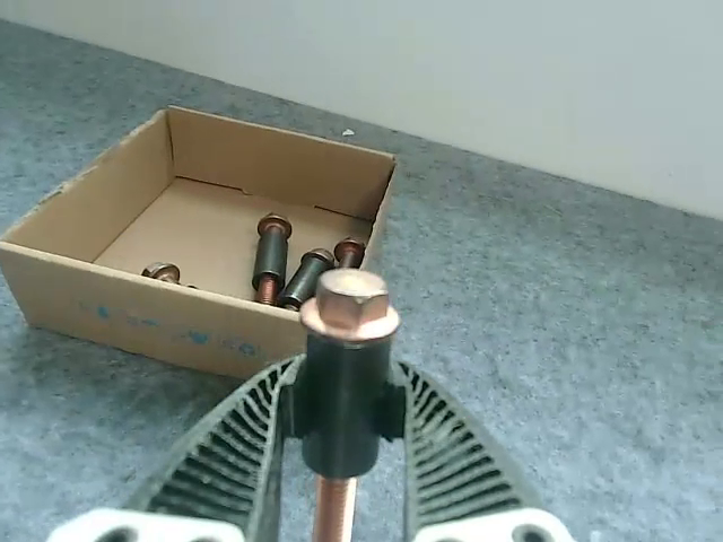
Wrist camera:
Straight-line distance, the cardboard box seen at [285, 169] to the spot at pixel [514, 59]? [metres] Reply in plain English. It comes to 0.205 meters.
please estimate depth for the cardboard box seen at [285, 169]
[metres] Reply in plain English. Roughly 0.336 meters from the viewpoint.
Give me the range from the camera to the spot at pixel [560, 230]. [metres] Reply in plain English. About 0.375 meters.
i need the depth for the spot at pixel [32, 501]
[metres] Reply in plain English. Estimated at 0.189 meters.
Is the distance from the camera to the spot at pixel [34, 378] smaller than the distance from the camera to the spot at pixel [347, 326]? No
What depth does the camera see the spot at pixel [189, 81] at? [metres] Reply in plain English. The camera is 0.485 meters from the spot at pixel [189, 81].
